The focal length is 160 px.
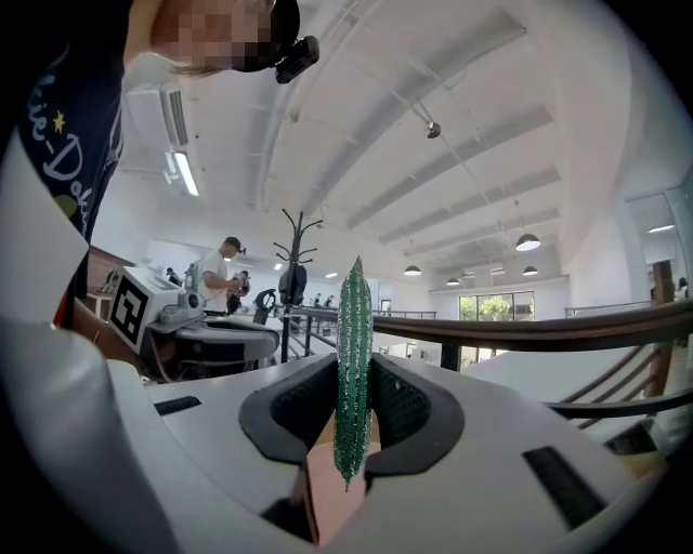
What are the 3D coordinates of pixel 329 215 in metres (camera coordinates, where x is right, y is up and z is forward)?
(-0.604, 1.731, 4.468)

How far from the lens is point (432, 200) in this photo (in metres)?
3.52

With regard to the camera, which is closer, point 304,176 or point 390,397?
point 390,397

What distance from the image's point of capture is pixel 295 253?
3.736ft

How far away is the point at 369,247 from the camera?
5249 mm

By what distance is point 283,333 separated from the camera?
102.1cm

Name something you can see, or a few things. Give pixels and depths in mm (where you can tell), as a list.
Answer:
- plate (330, 492)
- scrubber (353, 356): 93 mm

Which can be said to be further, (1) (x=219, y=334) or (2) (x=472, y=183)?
(2) (x=472, y=183)

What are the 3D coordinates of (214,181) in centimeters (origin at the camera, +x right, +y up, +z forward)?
(-305.6, 214.9, 273.9)

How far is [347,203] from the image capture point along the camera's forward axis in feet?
13.22

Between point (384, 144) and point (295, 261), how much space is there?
2.63 meters

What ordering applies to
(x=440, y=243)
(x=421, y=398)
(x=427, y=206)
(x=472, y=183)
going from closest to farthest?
(x=421, y=398), (x=472, y=183), (x=427, y=206), (x=440, y=243)

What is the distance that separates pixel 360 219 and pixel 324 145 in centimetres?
228.9

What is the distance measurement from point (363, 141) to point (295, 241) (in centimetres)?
238.1

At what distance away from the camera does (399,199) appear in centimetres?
358.7

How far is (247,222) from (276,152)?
2.30 m

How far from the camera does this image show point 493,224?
3624 millimetres

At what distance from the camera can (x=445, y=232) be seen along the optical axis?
4.44 metres
